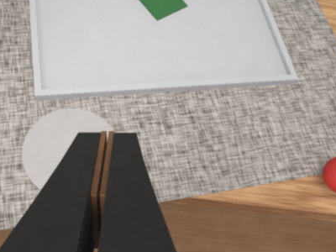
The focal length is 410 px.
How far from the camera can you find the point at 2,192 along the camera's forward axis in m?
0.375

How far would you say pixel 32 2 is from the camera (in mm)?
464

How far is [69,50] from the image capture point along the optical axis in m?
0.455

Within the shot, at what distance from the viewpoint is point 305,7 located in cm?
57.7

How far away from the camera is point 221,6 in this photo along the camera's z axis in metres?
0.538

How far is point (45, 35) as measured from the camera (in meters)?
0.457

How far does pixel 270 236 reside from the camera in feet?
3.540

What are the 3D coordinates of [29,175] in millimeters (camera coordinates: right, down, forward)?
(-132, 47, 383)

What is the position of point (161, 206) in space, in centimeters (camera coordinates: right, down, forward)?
(-1.7, 20.2, 104.7)

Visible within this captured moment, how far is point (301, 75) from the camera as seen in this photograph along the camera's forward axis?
0.520 m

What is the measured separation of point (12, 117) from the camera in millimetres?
409

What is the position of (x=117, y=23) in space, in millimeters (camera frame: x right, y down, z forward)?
(-62, -125, 488)
